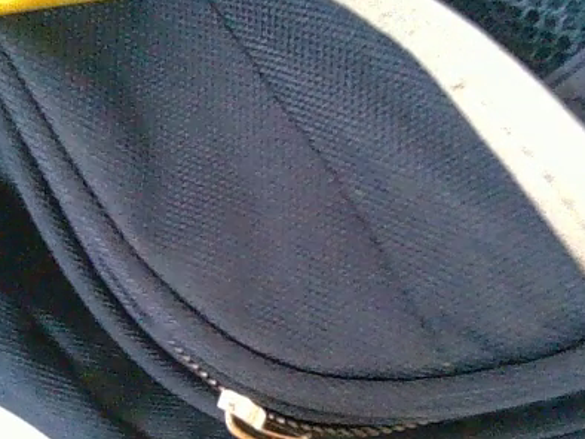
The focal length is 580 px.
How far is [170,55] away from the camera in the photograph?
0.080 metres

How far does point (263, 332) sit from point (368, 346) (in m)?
0.015

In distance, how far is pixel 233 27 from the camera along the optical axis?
0.077 m

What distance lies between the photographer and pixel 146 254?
0.082 meters

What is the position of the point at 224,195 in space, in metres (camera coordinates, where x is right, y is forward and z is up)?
(-0.009, 0.081, 0.003)

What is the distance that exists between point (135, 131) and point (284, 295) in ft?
0.102

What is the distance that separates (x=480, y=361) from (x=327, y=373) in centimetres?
2.1

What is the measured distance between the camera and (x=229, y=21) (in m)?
0.077

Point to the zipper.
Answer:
(392, 426)

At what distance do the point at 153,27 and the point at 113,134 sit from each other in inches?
0.61

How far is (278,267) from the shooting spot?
80 mm

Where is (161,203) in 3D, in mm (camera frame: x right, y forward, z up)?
(-19, 82, 2)

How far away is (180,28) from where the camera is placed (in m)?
0.079

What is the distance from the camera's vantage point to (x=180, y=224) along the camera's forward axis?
0.267 feet

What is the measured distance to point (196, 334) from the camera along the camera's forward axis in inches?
3.25
